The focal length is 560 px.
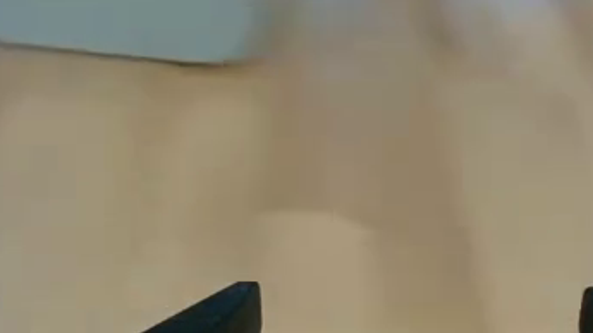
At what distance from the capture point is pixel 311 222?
25.2 cm

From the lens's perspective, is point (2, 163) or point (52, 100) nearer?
point (2, 163)

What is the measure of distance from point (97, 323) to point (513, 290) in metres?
0.17

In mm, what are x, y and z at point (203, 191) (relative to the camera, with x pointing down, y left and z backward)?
(12, 43, -269)

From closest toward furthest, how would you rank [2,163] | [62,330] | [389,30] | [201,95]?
[62,330], [2,163], [201,95], [389,30]

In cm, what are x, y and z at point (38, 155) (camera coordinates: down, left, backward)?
(-0.5, 12.5, -29.2)

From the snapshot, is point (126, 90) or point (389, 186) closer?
point (389, 186)

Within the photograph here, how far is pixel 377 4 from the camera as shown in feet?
1.26

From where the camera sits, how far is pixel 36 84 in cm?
33.2

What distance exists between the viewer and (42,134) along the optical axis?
0.992ft

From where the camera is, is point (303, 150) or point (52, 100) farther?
point (52, 100)

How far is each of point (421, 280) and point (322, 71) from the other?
0.499 feet

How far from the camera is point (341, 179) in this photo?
0.27 meters

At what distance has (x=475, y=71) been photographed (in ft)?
1.07

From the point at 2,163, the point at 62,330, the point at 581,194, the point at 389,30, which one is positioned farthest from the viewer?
the point at 389,30

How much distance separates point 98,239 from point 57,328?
0.04 m

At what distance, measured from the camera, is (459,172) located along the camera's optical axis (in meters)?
0.27

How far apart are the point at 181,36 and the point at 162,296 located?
15.5cm

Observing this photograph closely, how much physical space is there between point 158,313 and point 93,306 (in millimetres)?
27

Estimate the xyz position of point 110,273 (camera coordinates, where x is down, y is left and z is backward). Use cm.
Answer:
(4.5, 7.6, -23.9)

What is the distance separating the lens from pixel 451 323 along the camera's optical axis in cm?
21.1

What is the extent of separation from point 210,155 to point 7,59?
0.498 feet

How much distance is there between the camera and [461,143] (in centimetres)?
28.4
